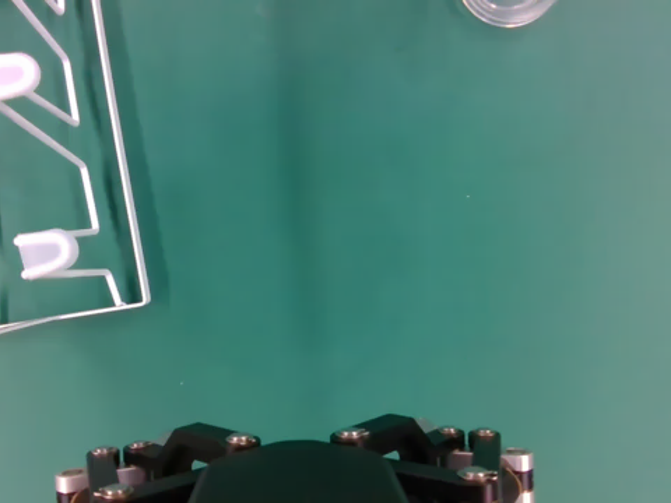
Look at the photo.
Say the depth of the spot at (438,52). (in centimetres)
roughly 44.6 cm

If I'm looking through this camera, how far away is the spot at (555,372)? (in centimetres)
roughly 45.3 cm

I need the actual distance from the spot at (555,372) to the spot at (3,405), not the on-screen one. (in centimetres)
roughly 38.4 cm

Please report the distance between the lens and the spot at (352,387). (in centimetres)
roughly 44.2 cm

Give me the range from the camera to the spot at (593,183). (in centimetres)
roughly 45.5 cm

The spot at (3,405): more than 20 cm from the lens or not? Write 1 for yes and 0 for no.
1

